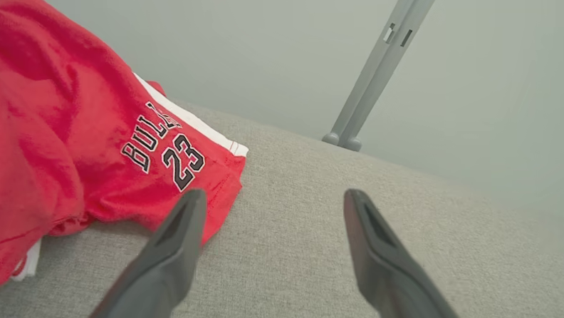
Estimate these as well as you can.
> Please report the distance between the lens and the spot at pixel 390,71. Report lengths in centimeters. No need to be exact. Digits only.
71
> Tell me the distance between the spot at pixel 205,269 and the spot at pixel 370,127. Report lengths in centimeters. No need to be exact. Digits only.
63
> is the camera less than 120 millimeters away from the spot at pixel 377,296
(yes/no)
yes
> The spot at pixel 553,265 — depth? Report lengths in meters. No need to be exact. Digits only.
0.38
